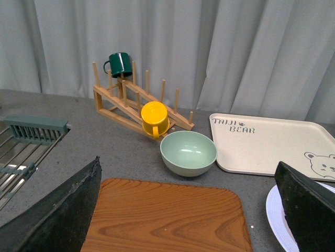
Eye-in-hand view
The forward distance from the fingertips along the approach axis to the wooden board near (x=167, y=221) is 0.169 m.
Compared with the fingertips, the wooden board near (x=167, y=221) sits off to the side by 0.009 m left.
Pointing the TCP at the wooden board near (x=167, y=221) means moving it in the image down.
